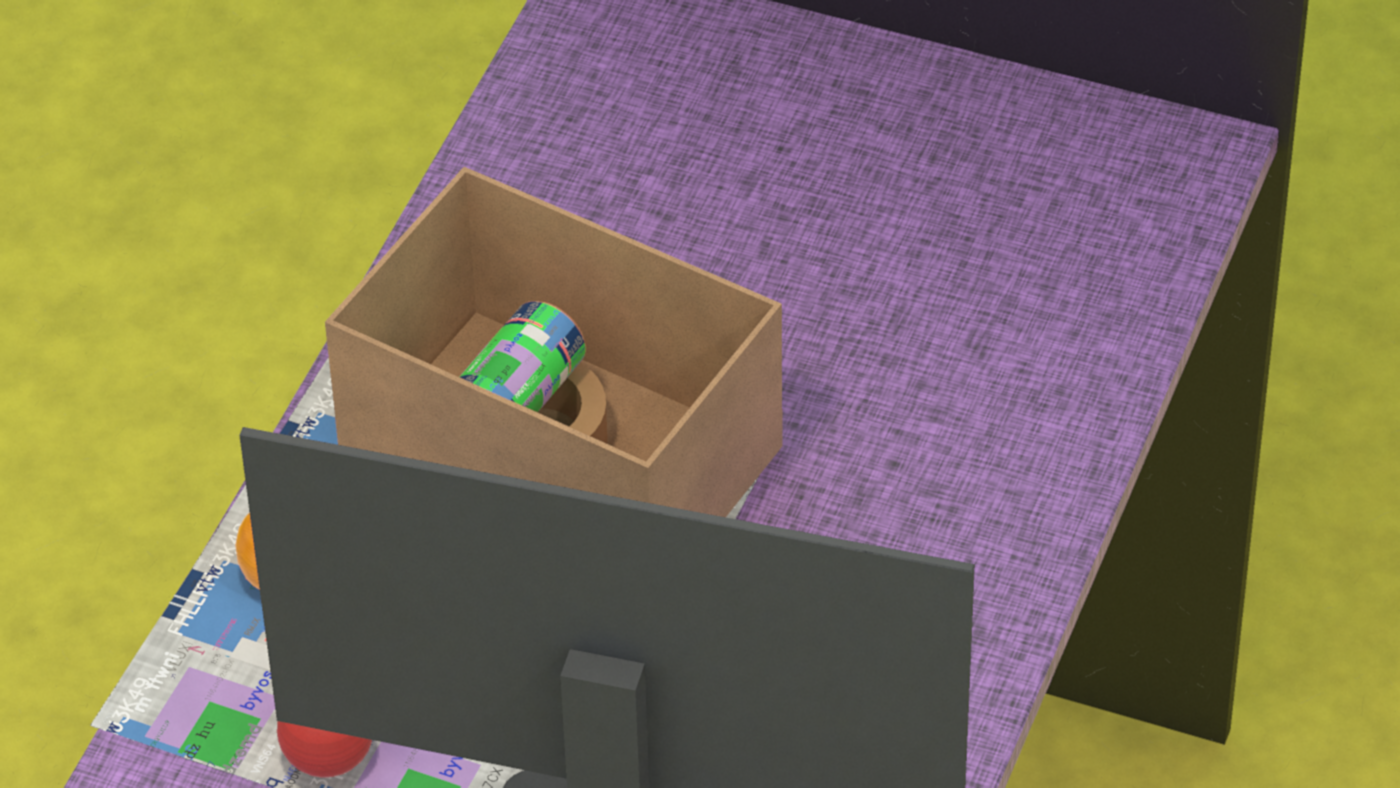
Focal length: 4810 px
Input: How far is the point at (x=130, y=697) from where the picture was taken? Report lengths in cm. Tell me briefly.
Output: The point at (x=130, y=697) sits 376 centimetres from the camera.
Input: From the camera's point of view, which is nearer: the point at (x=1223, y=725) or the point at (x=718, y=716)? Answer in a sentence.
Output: In the depth comparison of the point at (x=1223, y=725) and the point at (x=718, y=716), the closer one is the point at (x=718, y=716).
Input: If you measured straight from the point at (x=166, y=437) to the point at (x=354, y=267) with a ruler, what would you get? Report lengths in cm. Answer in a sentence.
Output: From the point at (x=166, y=437) to the point at (x=354, y=267) it is 31 centimetres.
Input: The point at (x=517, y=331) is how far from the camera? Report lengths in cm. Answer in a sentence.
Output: The estimated depth of the point at (x=517, y=331) from the camera is 385 centimetres.
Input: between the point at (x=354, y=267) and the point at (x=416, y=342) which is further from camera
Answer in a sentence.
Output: In terms of distance to the camera, between the point at (x=354, y=267) and the point at (x=416, y=342) the larger belongs to the point at (x=354, y=267).
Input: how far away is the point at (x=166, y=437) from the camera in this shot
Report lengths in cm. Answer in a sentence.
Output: Looking through the camera, the point at (x=166, y=437) is about 509 centimetres away.
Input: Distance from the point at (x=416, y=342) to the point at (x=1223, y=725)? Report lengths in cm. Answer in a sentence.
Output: In the real scene, the point at (x=1223, y=725) and the point at (x=416, y=342) are separated by 118 centimetres, point to point.
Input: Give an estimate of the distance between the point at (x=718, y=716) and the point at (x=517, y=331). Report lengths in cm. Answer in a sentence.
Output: The straight-line distance between the point at (x=718, y=716) and the point at (x=517, y=331) is 52 centimetres.
